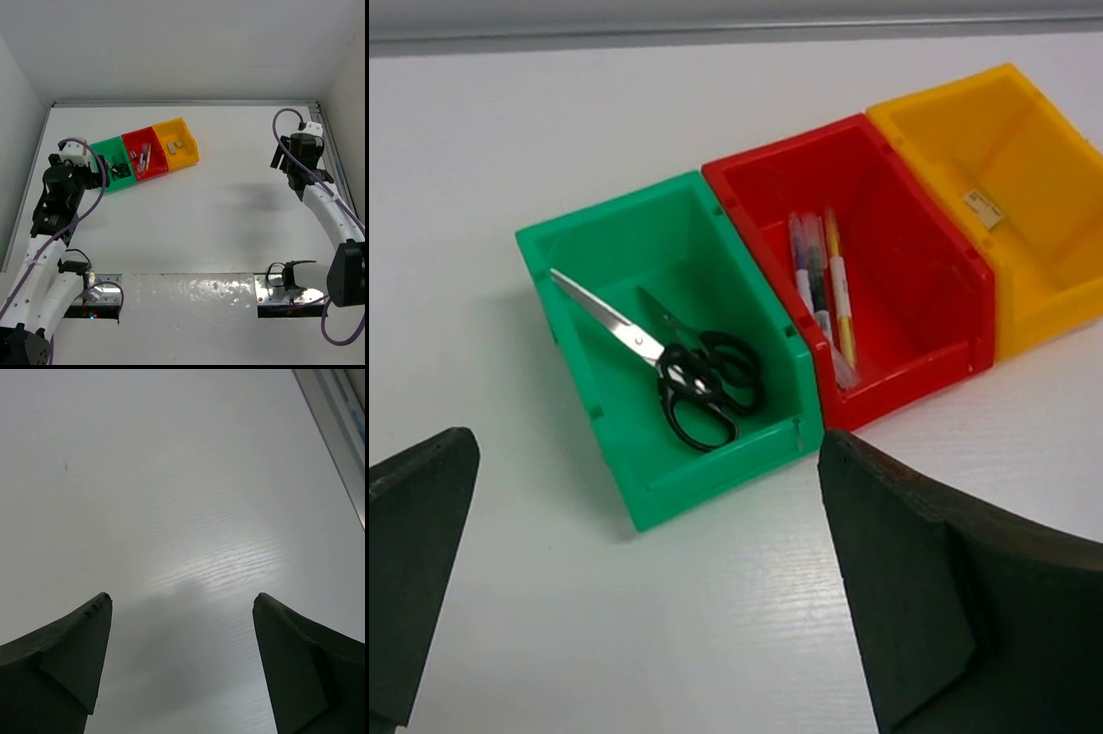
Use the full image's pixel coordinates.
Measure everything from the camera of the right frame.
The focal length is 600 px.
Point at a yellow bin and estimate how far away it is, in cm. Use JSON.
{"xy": [1046, 184], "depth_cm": 39.2}
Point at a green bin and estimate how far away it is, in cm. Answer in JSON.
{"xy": [725, 466], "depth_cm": 31.7}
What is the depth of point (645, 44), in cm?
52.7
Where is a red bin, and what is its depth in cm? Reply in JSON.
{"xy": [917, 292], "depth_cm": 37.4}
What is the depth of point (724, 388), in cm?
36.2
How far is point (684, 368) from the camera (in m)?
0.355
